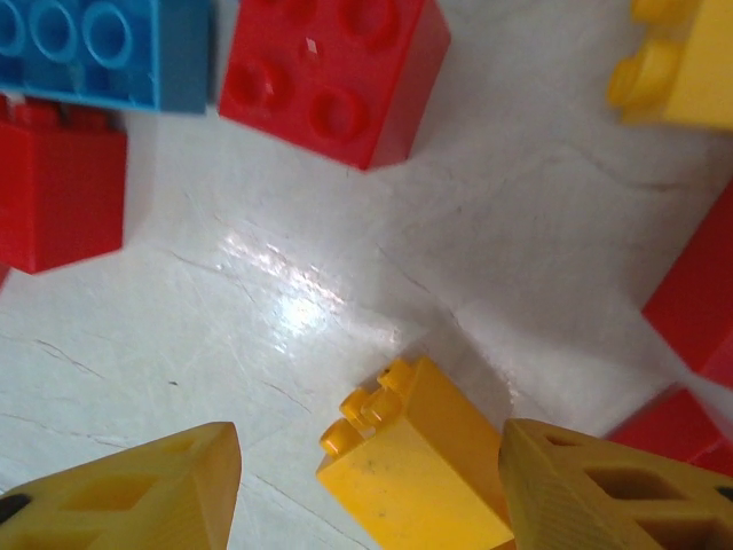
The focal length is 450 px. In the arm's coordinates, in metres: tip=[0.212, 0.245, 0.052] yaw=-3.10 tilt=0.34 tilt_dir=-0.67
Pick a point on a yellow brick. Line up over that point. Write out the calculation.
Yellow brick: pixel (678, 79)
Going straight down, the gripper lands at: (384, 408)
Error right in the picture ≈ 0.049 m
Error up in the picture ≈ 0.068 m
Picture right, in the arm's axes = (cos(yaw), sin(yaw)) = (cos(-3.10), sin(-3.10)) = (-0.999, -0.042)
Picture up, in the arm's axes = (-sin(yaw), cos(yaw)) = (0.042, -0.999)
Move = error right × picture right + error up × picture up = 0.049 × (-0.999, -0.042) + 0.068 × (0.042, -0.999) = (-0.046, -0.070) m
Goal = tip + move = (0.212, 0.245) + (-0.046, -0.070) = (0.166, 0.175) m
Length of the move = √((-0.046)² + (-0.070)²) = 0.084 m
Already lined up (within 0.02 m)? 0.084 ≥ 0.02, so no
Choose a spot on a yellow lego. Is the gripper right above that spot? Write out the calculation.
Yellow lego: pixel (410, 463)
Going straight down, the gripper lands at: (384, 408)
Error right in the picture ≈ 0.007 m
Error up in the picture ≈ -0.010 m
Picture right, in the arm's axes = (cos(yaw), sin(yaw)) = (cos(-3.10), sin(-3.10)) = (-0.999, -0.042)
Picture up, in the arm's axes = (-sin(yaw), cos(yaw)) = (0.042, -0.999)
Move = error right × picture right + error up × picture up = 0.007 × (-0.999, -0.042) + (-0.010) × (0.042, -0.999) = (-0.007, 0.010) m
Goal = tip + move = (0.212, 0.245) + (-0.007, 0.010) = (0.205, 0.255) m
Length of the move = √((-0.007)² + 0.010²) = 0.012 m
Lined up (within 0.02 m)? 0.012 < 0.02, so yes
